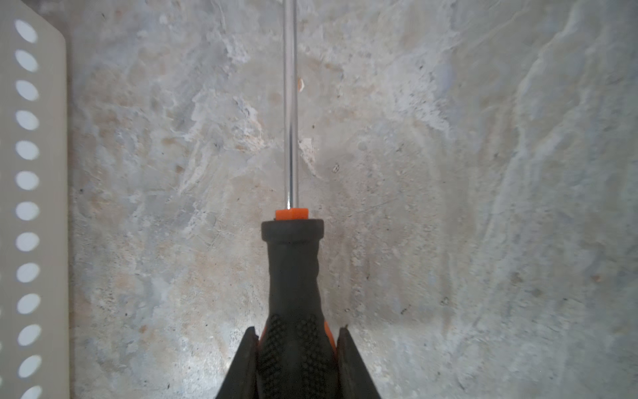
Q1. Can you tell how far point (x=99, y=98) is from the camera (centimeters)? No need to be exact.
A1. Maybe 14cm.

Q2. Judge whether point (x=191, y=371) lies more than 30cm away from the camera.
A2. No

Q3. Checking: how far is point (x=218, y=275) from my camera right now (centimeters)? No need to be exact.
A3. I'd estimate 13cm.

